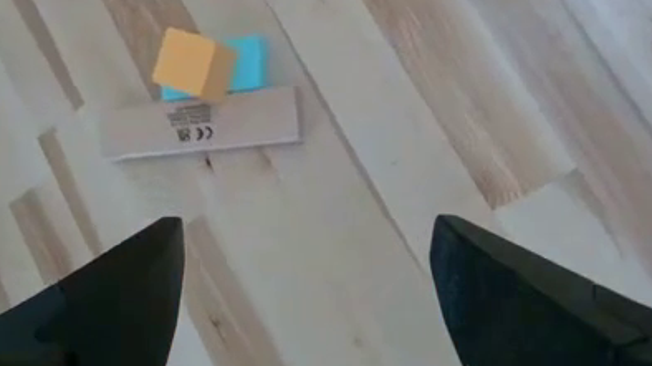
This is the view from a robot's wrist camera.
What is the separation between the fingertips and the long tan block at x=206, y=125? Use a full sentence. Right now, the long tan block at x=206, y=125 is 20.0 centimeters from the gripper tips.
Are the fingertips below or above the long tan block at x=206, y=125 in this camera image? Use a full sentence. In the camera image, the fingertips are below the long tan block at x=206, y=125.
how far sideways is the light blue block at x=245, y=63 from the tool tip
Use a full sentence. Measured sideways from the fingers, the position of the light blue block at x=245, y=63 is 1.8 centimeters to the left.
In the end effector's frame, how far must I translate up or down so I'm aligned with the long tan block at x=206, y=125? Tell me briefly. It's 3.8 centimeters down.
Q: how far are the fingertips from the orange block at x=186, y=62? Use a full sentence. Distance from the claw tips to the orange block at x=186, y=62 is estimated at 18.1 centimeters.
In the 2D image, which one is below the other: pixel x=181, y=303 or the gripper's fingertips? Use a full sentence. Pixel x=181, y=303 appears below the gripper's fingertips in the 2D image.
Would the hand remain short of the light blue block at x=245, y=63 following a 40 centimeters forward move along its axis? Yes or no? no
